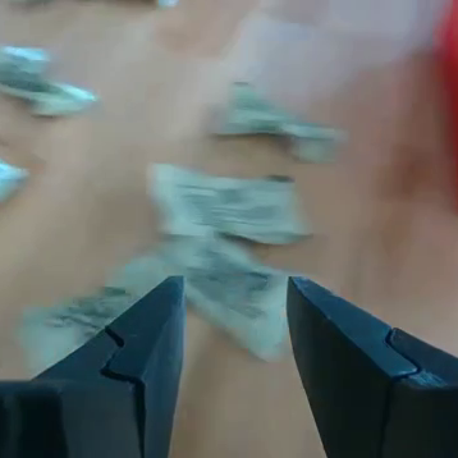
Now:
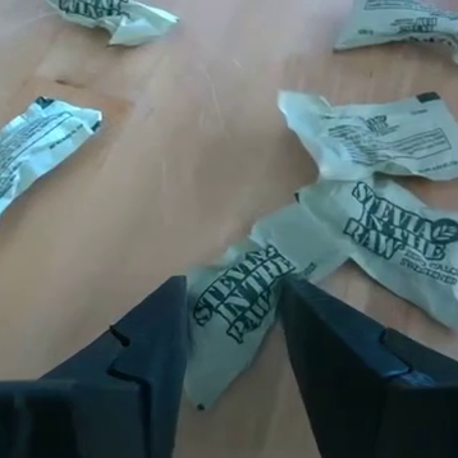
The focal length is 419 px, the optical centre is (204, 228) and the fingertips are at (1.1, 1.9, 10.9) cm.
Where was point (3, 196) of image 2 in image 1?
out of view
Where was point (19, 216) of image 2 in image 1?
out of view
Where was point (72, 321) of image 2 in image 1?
out of view
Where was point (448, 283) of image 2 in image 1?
[253, 320]
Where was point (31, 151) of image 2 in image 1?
out of view
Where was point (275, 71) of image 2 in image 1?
[165, 146]
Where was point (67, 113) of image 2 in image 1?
out of view
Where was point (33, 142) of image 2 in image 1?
out of view
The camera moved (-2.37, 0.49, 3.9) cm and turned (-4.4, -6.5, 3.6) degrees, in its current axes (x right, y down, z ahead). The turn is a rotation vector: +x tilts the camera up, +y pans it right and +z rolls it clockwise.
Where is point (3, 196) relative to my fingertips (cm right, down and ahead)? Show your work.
In image 1: out of view, so can't triangulate
Depth ≈ 12.0 cm
Right of the camera = (x − centre x) × depth ÷ focal length = (3 − 204) × 12.0 ÷ 419 = -5.8 cm
Down from the camera = (y − centre y) × depth ÷ focal length = (196 − 228) × 12.0 ÷ 419 = -0.9 cm
Offset = (right, down, depth) − fingertips = (-5.8, -0.9, 12.0) − (1.1, 1.9, 10.9) = (-6.9, -2.8, 1.1) cm
Is that point where the fingertips would close? no
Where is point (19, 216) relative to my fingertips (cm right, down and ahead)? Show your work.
In image 1: out of view, so can't triangulate
Depth ≈ 12.7 cm
Right of the camera = (x − centre x) × depth ÷ focal length = (19 − 204) × 12.7 ÷ 419 = -5.6 cm
Down from the camera = (y − centre y) × depth ÷ focal length = (216 − 228) × 12.7 ÷ 419 = -0.4 cm
Offset = (right, down, depth) − fingertips = (-5.6, -0.4, 12.7) − (1.1, 1.9, 10.9) = (-6.7, -2.3, 1.8) cm
Is that point where the fingertips would close? no
